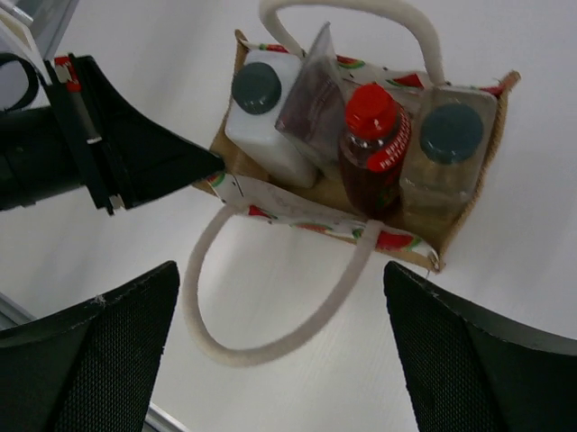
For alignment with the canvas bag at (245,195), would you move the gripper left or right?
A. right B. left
B. left
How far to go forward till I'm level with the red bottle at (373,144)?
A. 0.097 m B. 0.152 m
A. 0.097 m
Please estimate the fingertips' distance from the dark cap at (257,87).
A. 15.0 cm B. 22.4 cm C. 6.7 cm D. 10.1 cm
A. 15.0 cm
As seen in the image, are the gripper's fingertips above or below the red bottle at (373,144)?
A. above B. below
B. below
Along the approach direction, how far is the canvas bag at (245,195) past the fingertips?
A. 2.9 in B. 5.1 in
B. 5.1 in
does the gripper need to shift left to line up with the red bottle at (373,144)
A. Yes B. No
B. No
